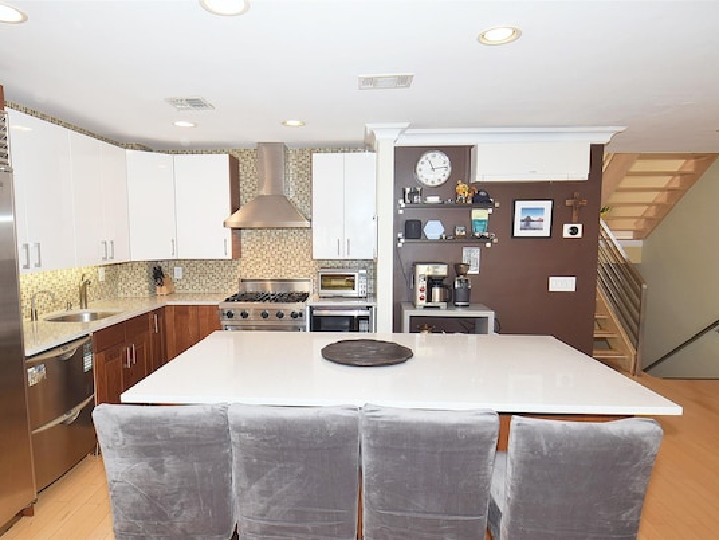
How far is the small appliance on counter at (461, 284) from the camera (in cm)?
372.9
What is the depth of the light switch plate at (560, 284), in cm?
397.7
